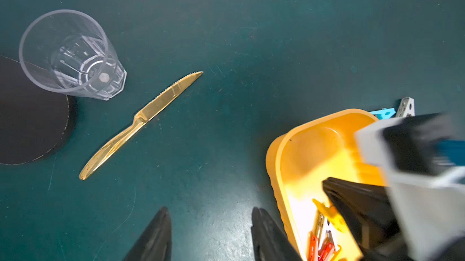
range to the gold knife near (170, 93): 28.6cm
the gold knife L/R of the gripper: left
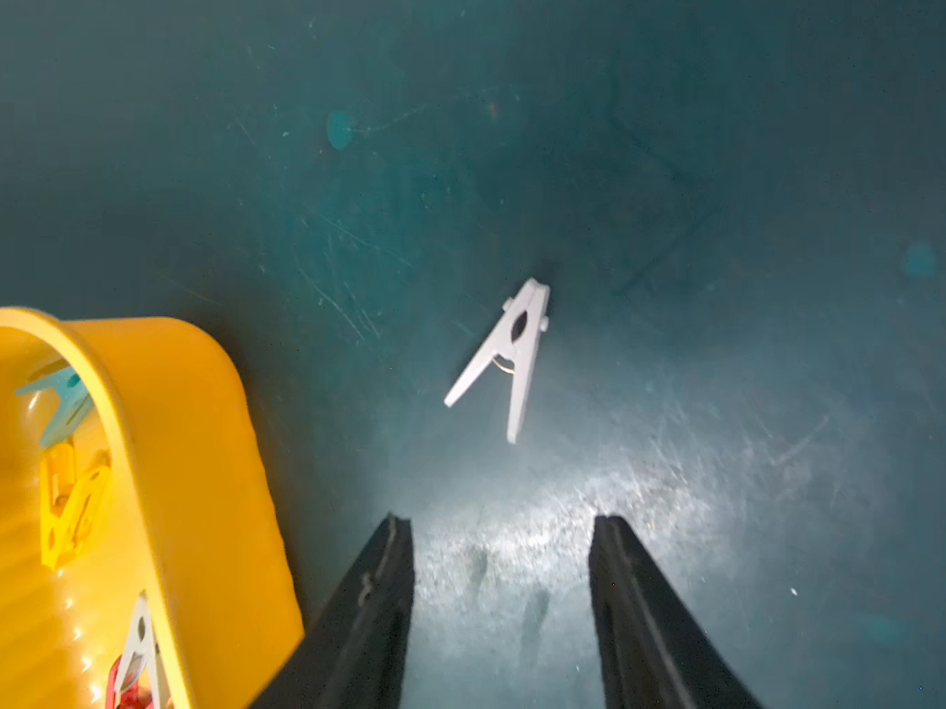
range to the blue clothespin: 23.0cm
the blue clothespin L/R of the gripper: left
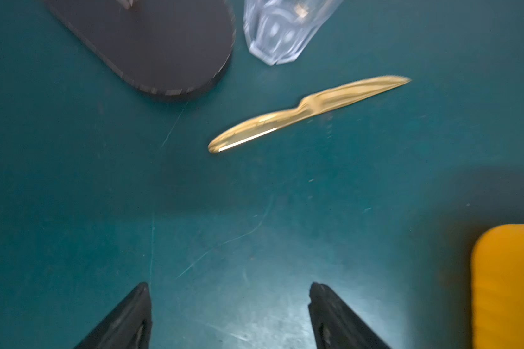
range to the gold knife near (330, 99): 21.3cm
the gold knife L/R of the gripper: right
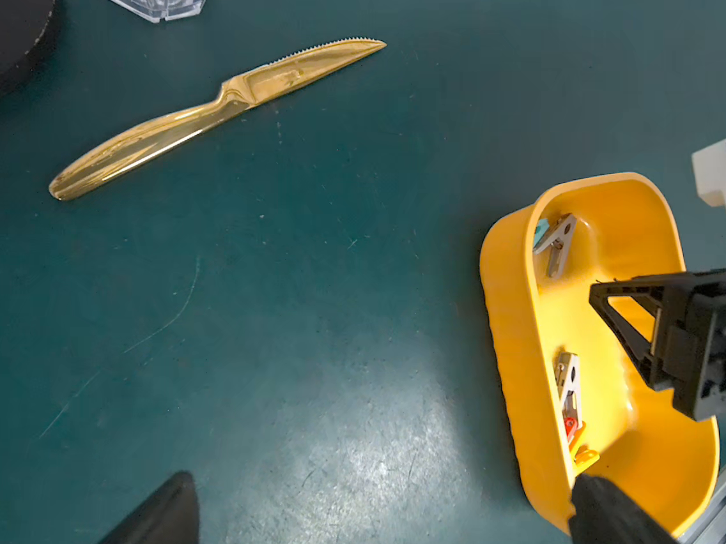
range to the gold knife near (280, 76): 26.8cm
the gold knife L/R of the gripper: left
